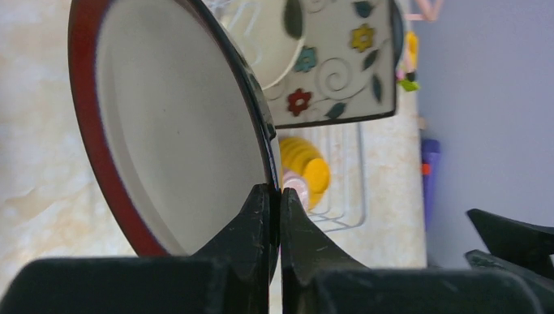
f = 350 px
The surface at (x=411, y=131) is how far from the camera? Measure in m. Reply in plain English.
The surface at (x=411, y=131) has a depth from the camera of 0.829 m.
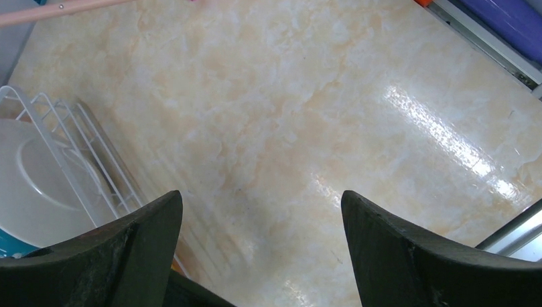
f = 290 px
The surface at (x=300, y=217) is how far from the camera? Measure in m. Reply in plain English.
The surface at (x=300, y=217) has a depth from the camera of 0.388 m.
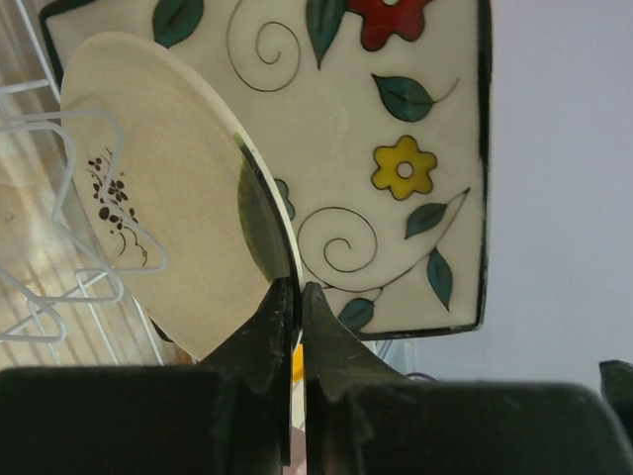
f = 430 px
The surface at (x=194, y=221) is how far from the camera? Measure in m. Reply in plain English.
The surface at (x=194, y=221) has a depth from the camera of 0.170 m.
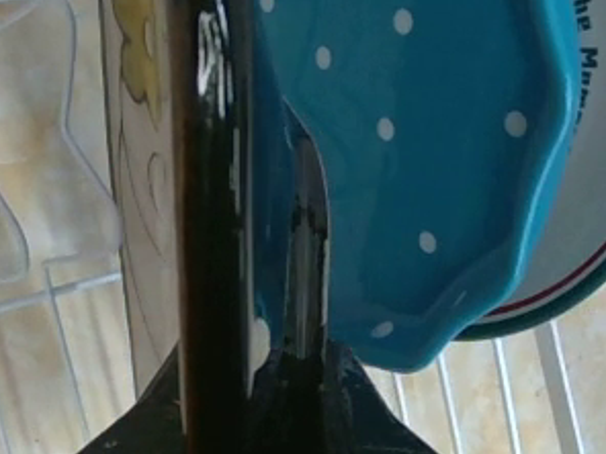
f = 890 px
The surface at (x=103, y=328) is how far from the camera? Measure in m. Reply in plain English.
The surface at (x=103, y=328) has a depth from the camera of 0.359 m.
